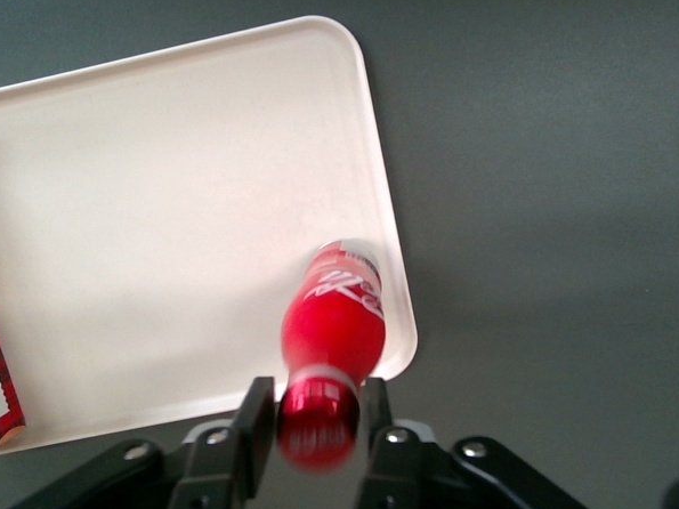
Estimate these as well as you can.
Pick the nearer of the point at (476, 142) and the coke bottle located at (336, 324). the coke bottle located at (336, 324)
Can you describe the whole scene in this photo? A black two-fingered gripper reaches in from the bottom edge, with a red bottle with white lettering between its fingers. Behind it is a cream-coloured tray with rounded corners on a dark grey surface. Part of a red item is visible at the left edge.
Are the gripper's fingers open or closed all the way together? Open, with a bottle between them.
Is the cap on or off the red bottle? The bottle's red cap is on.
